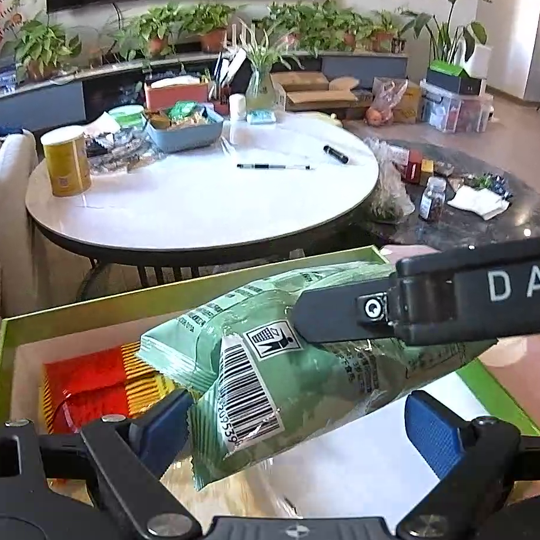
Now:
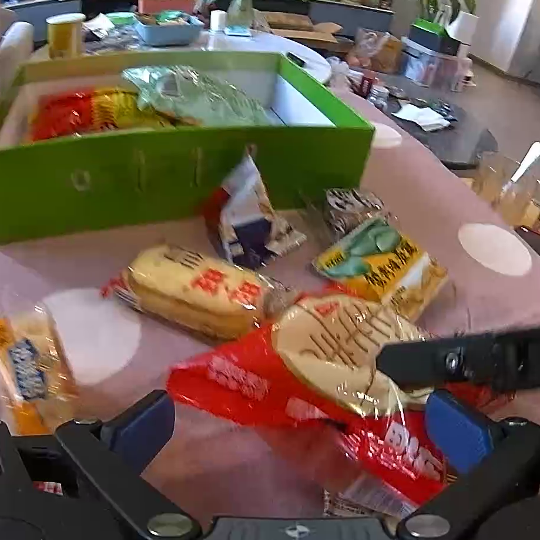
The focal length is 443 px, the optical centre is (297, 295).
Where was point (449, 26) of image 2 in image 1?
[465, 63]
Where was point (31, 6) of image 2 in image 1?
[29, 93]
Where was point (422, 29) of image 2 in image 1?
[440, 72]
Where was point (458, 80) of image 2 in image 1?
[482, 120]
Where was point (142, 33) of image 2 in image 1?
[155, 139]
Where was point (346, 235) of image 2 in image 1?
out of view
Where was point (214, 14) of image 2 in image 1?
[232, 100]
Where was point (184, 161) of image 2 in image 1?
out of view
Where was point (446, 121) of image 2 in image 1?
[505, 203]
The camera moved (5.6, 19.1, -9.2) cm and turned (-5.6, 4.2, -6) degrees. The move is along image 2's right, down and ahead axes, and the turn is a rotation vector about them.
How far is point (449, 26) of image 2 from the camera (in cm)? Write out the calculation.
Match in image 1: (465, 63)
Lens distortion: too large to triangulate
Depth by eye ≈ 246.4 cm
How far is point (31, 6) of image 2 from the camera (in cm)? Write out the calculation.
Match in image 1: (29, 93)
Lens distortion: too large to triangulate
Depth by eye ≈ 149.9 cm
